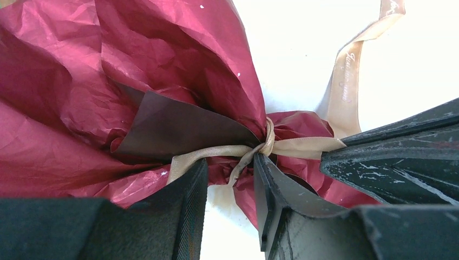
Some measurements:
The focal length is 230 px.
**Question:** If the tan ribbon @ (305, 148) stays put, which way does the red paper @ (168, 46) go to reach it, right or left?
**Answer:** right

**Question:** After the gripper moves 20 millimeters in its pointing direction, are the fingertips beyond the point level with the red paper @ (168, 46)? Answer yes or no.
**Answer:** no

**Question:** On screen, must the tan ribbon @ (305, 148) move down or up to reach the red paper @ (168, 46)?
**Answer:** up

